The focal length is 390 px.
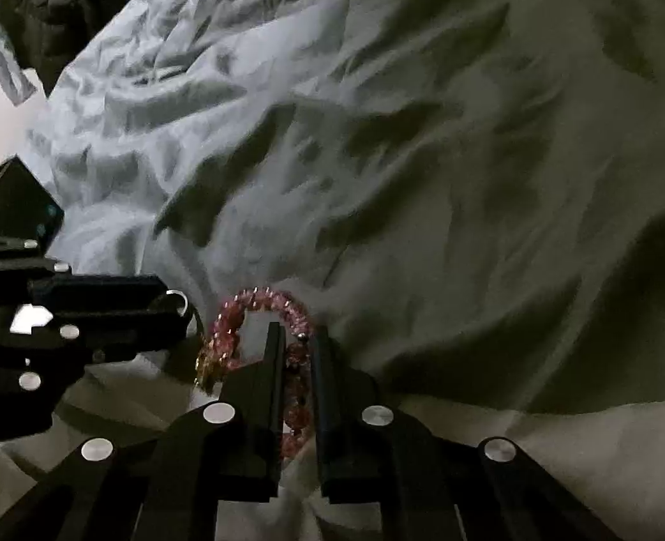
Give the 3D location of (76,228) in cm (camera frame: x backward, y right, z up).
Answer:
(-23.7, -18.1, 2.7)

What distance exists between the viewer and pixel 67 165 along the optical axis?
269 mm

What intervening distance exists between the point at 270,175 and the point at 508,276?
11.5 centimetres

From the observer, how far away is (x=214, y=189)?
181 millimetres

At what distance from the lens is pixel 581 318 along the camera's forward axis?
86 mm

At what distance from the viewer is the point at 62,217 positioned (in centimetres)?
26.8

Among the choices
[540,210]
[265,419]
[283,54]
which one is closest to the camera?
[265,419]

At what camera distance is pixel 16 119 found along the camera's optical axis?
1.442 meters

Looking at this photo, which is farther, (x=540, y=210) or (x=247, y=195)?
(x=247, y=195)

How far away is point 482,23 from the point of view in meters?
0.212

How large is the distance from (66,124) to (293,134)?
33.8 centimetres

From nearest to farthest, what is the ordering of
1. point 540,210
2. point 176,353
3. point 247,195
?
point 540,210
point 176,353
point 247,195

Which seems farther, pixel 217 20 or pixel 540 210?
pixel 217 20

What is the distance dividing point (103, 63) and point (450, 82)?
0.432 m

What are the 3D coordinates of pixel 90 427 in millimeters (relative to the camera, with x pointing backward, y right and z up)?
(-127, -95, -65)

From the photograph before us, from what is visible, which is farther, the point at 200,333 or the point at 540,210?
the point at 200,333

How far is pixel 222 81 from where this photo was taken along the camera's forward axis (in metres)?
0.228

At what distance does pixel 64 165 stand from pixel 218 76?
165 mm

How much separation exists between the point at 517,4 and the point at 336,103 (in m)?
0.167

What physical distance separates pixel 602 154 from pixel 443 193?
0.244ft

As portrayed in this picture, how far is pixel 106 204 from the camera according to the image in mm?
236

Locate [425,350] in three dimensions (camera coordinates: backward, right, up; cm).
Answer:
(-10.4, 2.5, -2.2)

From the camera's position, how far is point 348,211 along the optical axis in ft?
0.514
